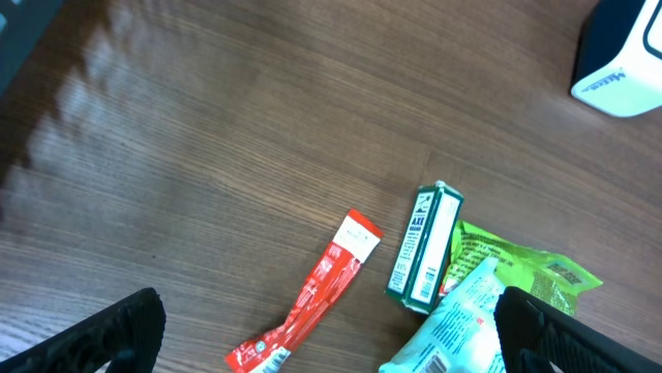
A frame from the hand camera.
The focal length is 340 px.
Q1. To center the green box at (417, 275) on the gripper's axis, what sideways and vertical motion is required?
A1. It's 6.4 cm right and 9.6 cm down in the gripper's frame.

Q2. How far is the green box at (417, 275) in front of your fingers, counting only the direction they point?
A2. About 12.5 cm, forward only.

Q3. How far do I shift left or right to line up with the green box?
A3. Maybe 6.4 cm right.

